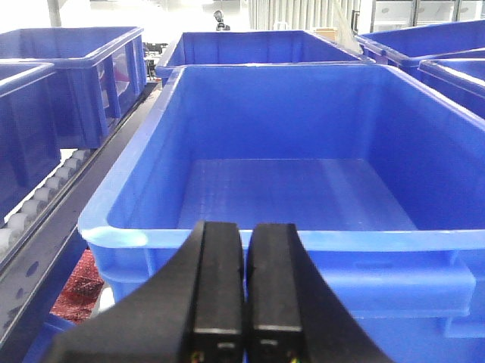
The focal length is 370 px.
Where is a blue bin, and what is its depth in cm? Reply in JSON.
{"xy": [98, 82], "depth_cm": 68.7}
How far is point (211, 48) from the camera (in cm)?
101.0
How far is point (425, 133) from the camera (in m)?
0.431
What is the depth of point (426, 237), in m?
0.188
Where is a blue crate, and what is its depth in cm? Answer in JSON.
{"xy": [29, 147], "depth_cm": 55.5}
